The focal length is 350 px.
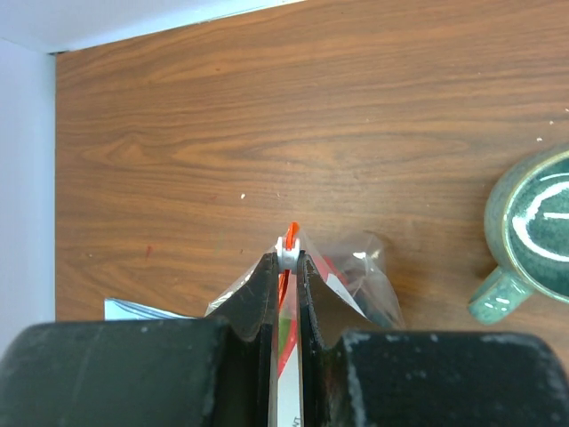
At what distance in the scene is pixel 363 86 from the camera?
333mm

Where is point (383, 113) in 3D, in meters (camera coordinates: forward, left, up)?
(0.326, -0.086, 0.099)

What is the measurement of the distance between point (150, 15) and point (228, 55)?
134 mm

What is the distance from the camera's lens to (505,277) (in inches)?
9.02

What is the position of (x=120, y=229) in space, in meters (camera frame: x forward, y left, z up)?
(0.510, 0.251, -0.016)

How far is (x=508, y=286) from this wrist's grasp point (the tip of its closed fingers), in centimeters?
16.5

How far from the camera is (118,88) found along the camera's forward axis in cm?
49.7

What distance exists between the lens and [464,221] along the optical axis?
0.299 meters

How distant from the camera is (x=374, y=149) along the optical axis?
0.332m

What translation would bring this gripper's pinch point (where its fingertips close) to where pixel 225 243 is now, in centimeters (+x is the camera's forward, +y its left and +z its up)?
(27.1, 7.8, -1.1)

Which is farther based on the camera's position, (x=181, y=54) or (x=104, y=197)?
(x=104, y=197)

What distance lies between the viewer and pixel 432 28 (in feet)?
0.991

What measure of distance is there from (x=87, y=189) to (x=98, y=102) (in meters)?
0.134

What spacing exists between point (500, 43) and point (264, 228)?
0.276 metres

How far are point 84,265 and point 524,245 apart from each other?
0.591 metres

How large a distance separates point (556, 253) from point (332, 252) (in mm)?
186

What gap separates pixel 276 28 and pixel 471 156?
24.0cm

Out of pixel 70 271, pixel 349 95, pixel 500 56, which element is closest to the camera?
pixel 500 56

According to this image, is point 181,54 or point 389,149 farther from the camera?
point 181,54

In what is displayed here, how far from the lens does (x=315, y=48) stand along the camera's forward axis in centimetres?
35.4

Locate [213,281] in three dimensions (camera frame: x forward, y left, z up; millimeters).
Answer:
(432, 96, -77)

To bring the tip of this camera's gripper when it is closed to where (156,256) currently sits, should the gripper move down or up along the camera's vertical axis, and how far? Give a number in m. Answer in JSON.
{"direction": "down", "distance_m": 0.034}

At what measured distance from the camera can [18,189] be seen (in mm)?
574

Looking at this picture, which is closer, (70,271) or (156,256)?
(156,256)

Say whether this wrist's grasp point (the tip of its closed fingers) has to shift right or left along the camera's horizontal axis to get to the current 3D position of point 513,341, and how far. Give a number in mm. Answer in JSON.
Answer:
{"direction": "right", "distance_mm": 22}

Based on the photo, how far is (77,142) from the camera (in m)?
0.549

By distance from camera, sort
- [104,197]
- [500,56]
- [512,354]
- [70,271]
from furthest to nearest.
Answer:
1. [70,271]
2. [104,197]
3. [500,56]
4. [512,354]
